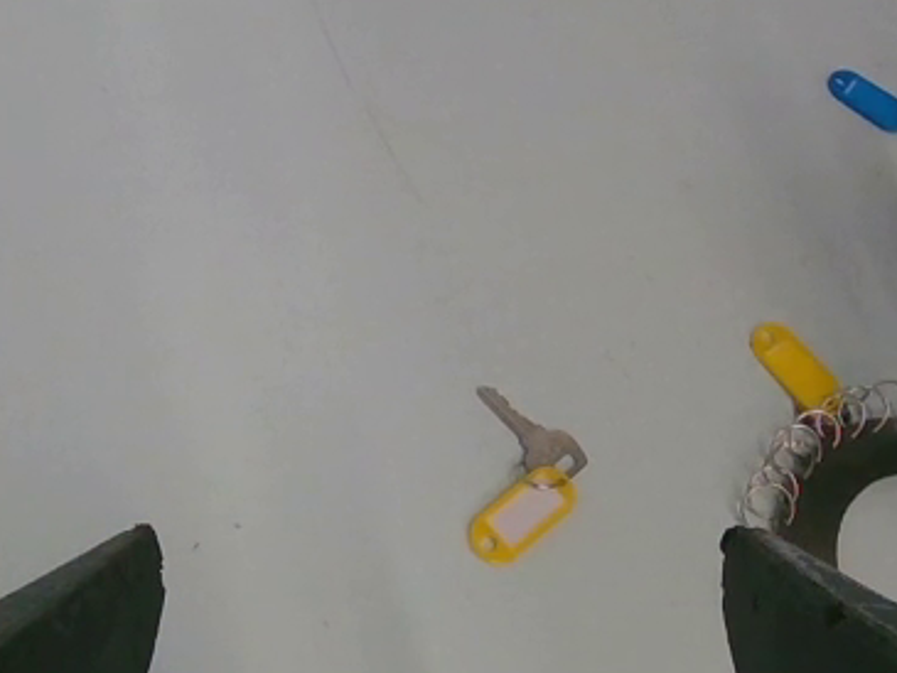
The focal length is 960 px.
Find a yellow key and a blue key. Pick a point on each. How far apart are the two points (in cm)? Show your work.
Yellow key: at (541, 497), depth: about 37.7 cm
Blue key: at (851, 89), depth: about 50.0 cm
Offset across the image: about 27.1 cm
Depth offset = 50.0 - 37.7 = 12.3 cm
Straight-line distance = sqrt(offset across the image^2 + depth offset^2) = sqrt(27.1^2 + 12.3^2) = 29.8 cm
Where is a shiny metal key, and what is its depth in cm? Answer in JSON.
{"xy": [546, 448], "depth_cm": 38.9}
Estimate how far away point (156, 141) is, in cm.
41.1
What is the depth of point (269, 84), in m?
0.43
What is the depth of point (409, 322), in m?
0.40
